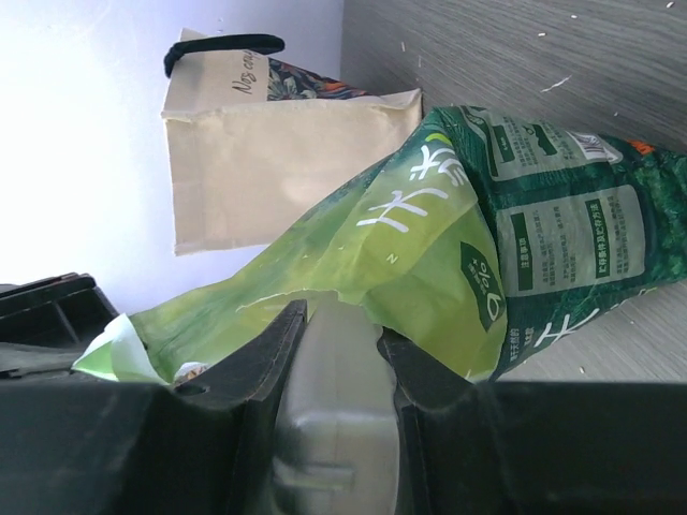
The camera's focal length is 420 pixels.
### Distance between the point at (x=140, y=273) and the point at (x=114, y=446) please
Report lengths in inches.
35.5 inches

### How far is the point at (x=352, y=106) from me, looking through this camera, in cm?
42.8 centimetres

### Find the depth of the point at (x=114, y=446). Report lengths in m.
0.031 metres

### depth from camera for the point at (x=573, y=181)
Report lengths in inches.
7.3 inches

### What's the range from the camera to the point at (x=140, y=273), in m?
0.843 metres

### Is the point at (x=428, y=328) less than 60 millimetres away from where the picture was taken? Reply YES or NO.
NO

